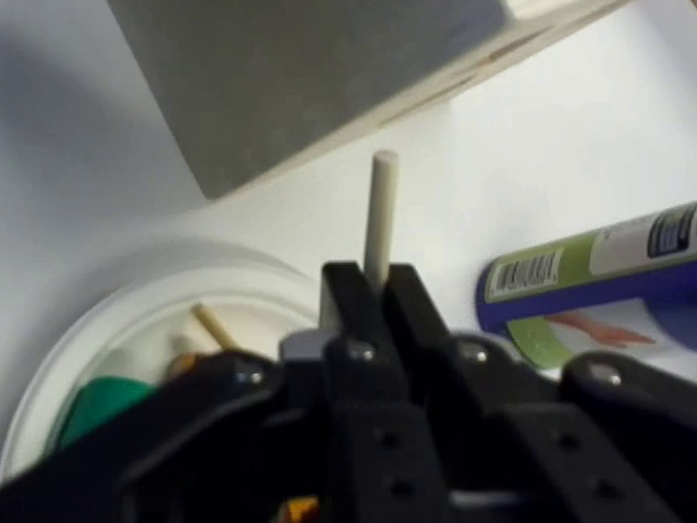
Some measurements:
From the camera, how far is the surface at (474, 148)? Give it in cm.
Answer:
37.7 centimeters
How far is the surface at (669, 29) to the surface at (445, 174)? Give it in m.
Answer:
0.224 meters
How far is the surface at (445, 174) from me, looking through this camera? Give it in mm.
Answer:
361 millimeters
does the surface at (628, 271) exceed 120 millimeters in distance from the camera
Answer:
Yes
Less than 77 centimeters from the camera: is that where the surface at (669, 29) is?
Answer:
Yes
